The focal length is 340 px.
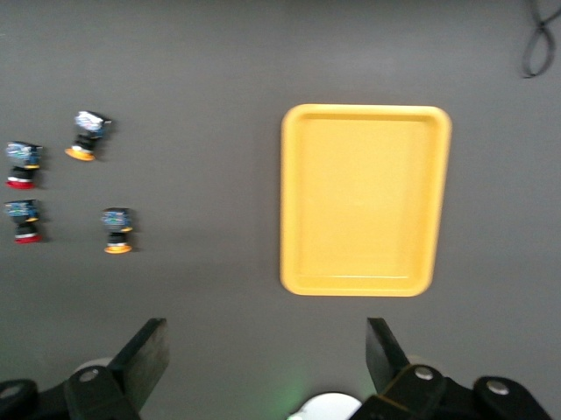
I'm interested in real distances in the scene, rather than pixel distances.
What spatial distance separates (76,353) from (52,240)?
0.249 metres

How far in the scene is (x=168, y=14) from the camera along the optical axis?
52.9cm

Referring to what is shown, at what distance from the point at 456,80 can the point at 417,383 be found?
0.571 metres

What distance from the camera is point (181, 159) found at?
0.587 m

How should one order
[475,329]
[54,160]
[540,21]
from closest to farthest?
[540,21]
[54,160]
[475,329]

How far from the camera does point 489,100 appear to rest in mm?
551

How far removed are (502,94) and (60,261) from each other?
0.838 meters

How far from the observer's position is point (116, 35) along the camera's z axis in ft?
1.768

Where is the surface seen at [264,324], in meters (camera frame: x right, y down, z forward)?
(-0.036, 0.222, 0.665)

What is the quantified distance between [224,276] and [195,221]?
0.118m

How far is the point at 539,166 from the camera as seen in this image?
57.6cm

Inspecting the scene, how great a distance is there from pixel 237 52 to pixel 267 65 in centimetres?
5.1

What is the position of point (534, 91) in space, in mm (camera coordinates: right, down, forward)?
(408, -195, 546)

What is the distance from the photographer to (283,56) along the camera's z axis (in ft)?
1.775

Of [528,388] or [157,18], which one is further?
[528,388]

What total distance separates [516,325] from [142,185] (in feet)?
2.483

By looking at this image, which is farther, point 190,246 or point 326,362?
point 326,362

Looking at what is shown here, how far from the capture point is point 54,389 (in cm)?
10.8

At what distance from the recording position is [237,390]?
0.708m

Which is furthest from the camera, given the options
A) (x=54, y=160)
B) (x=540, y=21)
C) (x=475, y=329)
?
(x=475, y=329)

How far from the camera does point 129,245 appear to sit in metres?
0.629

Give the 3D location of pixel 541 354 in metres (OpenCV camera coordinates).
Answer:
(0.516, 0.287, 0.671)

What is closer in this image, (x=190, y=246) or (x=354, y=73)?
(x=354, y=73)
